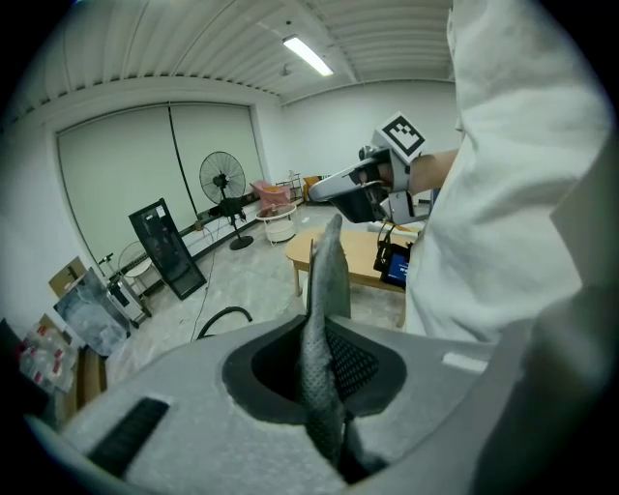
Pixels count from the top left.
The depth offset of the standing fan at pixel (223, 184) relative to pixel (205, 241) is -0.31 meters.
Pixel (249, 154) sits 2.88 meters from the camera.
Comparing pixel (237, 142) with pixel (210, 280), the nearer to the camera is pixel (210, 280).
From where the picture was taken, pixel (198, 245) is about 2.09 meters away.
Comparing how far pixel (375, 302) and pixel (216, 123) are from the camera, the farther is pixel (216, 123).
